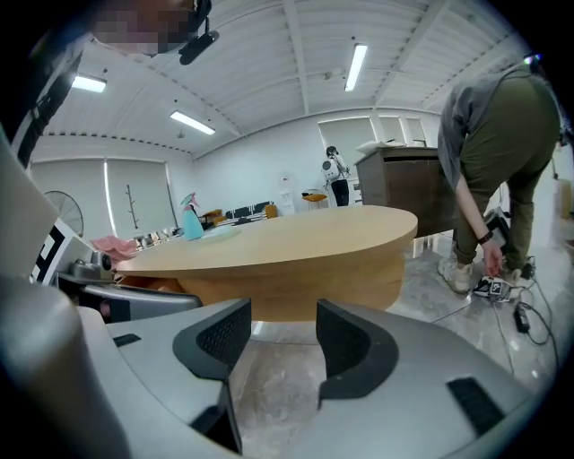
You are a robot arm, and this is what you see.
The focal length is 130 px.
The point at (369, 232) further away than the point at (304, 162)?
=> no
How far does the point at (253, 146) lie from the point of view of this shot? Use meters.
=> around 3.35 m
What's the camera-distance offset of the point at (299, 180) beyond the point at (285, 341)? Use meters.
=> around 2.94 m
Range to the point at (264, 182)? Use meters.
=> around 3.55 m
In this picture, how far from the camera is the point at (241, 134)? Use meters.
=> around 3.15 m
